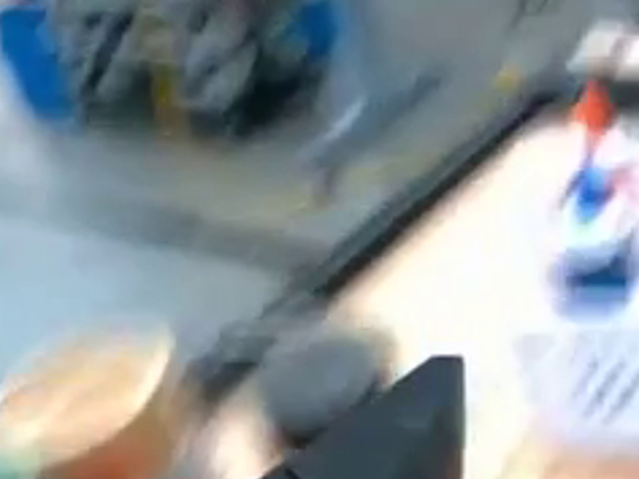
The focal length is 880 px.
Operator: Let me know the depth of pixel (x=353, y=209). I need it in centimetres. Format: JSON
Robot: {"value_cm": 251.7}
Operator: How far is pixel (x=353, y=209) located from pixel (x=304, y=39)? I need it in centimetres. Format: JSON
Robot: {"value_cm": 110.4}
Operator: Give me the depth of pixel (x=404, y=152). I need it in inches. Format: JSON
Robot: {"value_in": 108.8}
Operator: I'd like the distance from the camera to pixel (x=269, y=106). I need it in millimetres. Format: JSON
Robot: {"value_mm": 3212}
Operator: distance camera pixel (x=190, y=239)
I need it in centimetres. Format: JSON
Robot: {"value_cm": 258.2}
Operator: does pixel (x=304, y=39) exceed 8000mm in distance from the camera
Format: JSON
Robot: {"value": false}
